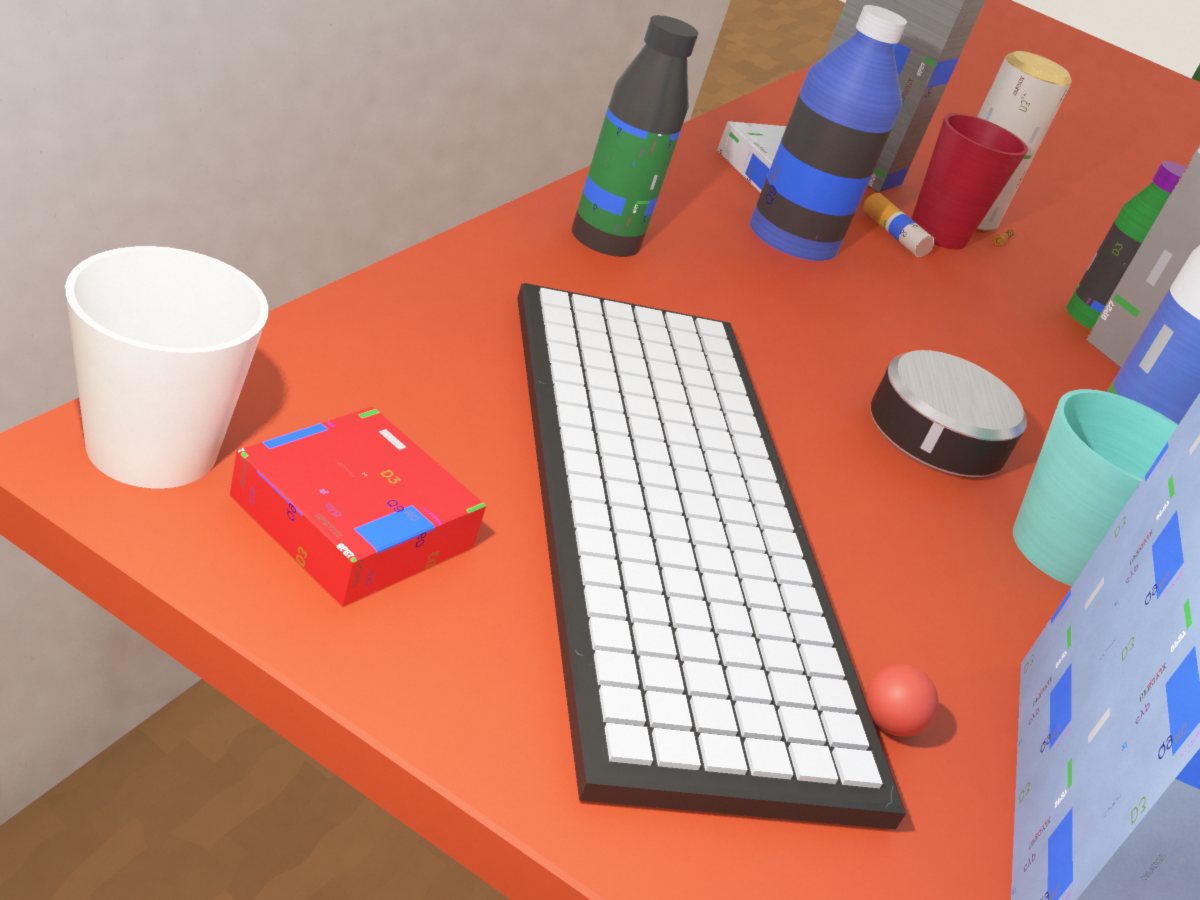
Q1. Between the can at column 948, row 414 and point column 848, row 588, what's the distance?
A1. ~147mm.

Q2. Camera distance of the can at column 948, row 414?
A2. ~736mm.

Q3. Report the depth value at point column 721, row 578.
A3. ~593mm.

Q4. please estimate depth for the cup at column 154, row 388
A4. ~520mm.

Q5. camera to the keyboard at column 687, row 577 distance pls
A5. ~586mm.

